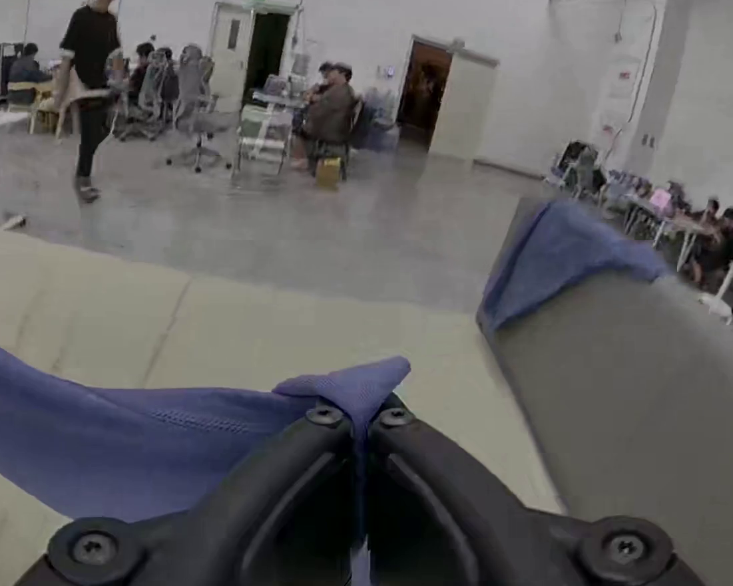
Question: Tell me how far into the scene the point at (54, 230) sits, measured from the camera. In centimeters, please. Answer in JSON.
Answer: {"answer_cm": 195.0}

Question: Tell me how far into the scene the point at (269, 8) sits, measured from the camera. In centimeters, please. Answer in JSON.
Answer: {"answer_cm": 496.1}

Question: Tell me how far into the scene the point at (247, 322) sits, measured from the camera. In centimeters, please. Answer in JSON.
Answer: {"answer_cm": 100.9}

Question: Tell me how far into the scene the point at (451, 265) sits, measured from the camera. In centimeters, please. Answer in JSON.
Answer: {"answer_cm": 289.2}

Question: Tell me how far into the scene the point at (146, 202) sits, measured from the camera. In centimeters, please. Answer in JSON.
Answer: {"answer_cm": 258.5}

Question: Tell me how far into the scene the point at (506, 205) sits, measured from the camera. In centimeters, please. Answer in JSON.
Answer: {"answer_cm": 477.5}

